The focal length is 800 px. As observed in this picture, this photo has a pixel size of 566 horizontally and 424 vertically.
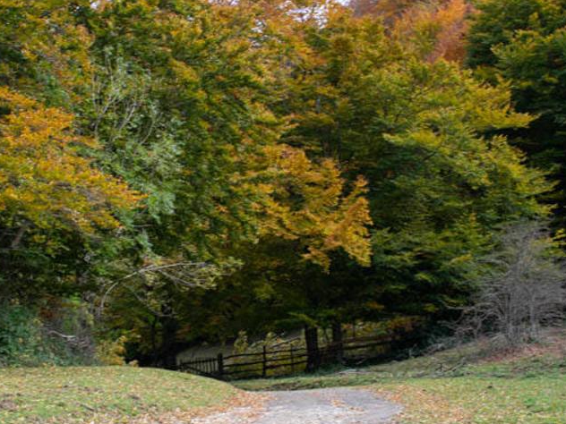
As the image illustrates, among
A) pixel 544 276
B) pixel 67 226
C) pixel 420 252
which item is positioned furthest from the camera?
pixel 420 252

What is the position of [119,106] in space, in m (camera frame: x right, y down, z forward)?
(-4.20, -2.69, 20.42)

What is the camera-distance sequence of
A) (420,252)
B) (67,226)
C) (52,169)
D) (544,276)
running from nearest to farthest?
(52,169) < (67,226) < (544,276) < (420,252)

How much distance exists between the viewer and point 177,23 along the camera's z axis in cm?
2208

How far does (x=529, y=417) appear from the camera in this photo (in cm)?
1222

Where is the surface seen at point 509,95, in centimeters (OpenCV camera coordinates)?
(886, -459, 3227)

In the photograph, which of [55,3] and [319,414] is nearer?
[319,414]

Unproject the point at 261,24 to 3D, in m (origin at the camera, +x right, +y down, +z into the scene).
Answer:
(-0.70, -5.83, 25.08)

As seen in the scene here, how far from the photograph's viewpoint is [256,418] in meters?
14.9

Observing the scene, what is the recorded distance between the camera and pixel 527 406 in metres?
13.5

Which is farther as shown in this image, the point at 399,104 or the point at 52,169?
the point at 399,104

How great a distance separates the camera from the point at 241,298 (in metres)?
32.4

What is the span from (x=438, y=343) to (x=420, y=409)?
12477 millimetres

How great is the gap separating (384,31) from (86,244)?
18632 mm

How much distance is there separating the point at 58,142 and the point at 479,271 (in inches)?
565

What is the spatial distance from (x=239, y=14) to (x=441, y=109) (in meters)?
9.56

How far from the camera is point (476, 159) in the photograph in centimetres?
3021

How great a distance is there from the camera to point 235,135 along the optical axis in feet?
77.7

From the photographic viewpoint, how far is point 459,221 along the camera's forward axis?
29963 mm

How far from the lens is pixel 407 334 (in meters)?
32.1

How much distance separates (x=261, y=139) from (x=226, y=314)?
10.1 m

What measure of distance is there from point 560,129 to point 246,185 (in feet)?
56.4
